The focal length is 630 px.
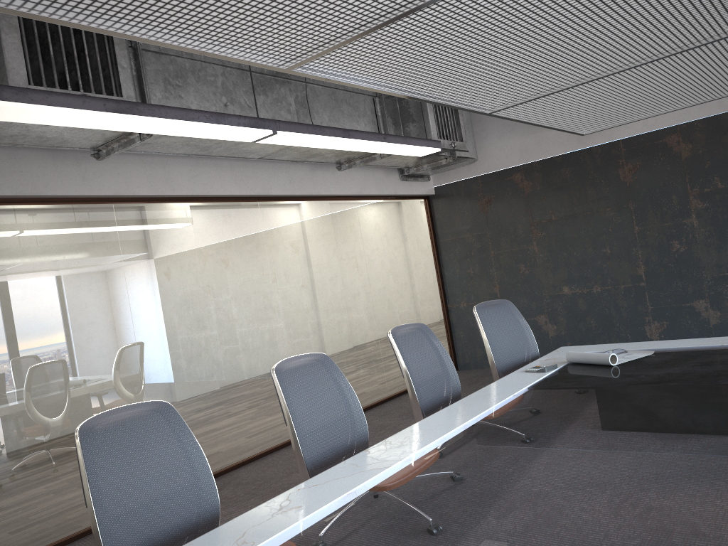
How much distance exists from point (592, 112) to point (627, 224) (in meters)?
3.37

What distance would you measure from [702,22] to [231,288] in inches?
169

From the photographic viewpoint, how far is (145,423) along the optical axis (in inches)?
93.0

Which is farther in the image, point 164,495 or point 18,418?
point 18,418

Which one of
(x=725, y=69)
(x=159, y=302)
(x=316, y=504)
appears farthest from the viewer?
(x=159, y=302)

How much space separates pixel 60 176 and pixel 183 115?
1759 mm

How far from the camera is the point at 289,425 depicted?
2838 millimetres

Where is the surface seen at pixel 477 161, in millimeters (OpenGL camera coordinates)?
(1475, 1457, -8203)

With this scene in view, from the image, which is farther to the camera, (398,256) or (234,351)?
(398,256)

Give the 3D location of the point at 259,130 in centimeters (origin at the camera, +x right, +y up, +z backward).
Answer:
(-62, 85, -377)

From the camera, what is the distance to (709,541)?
58.8 inches

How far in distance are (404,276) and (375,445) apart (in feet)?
17.4

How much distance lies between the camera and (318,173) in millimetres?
6808

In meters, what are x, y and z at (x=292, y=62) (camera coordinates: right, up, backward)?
(-0.26, 0.76, -2.27)

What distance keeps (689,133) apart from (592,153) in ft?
3.34

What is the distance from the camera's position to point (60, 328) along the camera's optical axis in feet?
14.9

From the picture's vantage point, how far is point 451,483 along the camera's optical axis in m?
2.17

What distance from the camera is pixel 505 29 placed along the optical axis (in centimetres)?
233

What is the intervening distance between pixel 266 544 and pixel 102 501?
0.62 meters

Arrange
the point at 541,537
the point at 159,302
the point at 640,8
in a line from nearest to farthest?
the point at 541,537, the point at 640,8, the point at 159,302

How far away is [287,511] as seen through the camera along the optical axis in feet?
7.07

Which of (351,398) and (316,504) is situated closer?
(316,504)

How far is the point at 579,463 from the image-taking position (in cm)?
216
